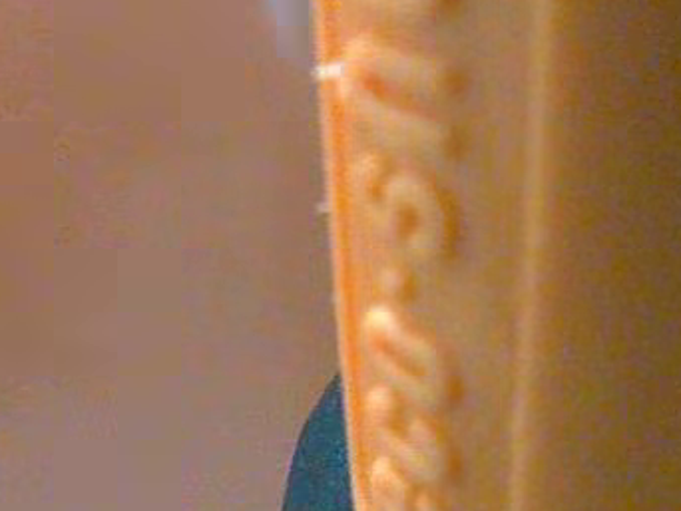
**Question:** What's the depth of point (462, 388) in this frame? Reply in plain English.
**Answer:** Looking through the camera, point (462, 388) is about 6.0 centimeters away.

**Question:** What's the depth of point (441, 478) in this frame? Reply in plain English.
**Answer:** Looking through the camera, point (441, 478) is about 6.4 centimeters away.

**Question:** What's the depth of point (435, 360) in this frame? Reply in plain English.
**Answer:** Looking through the camera, point (435, 360) is about 6.0 centimeters away.

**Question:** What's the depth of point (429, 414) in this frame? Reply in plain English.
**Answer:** Looking through the camera, point (429, 414) is about 6.3 centimeters away.

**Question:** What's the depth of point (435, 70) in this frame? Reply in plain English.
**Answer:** Looking through the camera, point (435, 70) is about 5.1 centimeters away.

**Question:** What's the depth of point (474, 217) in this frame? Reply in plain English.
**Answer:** Looking through the camera, point (474, 217) is about 5.3 centimeters away.

